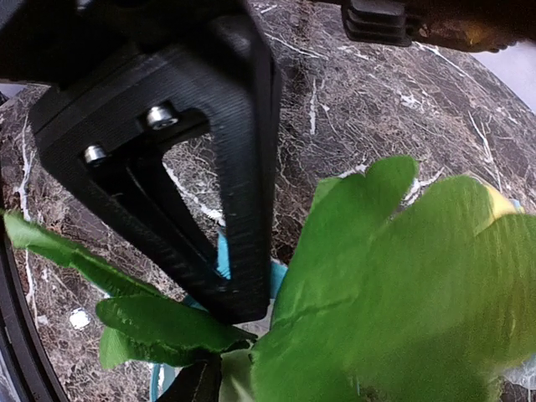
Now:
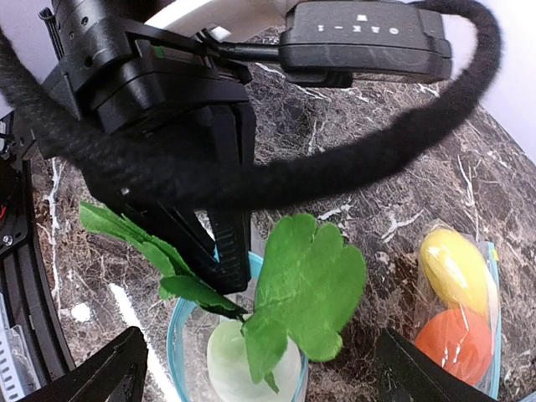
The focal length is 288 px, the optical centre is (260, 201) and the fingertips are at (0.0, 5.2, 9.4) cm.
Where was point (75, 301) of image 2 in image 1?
[53, 305]
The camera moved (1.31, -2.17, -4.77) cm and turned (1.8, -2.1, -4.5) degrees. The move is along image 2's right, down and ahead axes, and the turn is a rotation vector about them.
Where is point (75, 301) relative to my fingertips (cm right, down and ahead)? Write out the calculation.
Match in image 1: (53, 305)
Lens distortion: too large to triangulate
Depth by eye ≈ 24.7 cm
Right of the camera ≈ -19.4 cm
Down from the camera ≈ 10.4 cm
Offset = (right, down, depth) - fingertips = (-19.4, 10.4, 24.7) - (0.0, 5.2, 9.4) = (-19.4, 5.2, 15.3) cm
Between the fingers? no
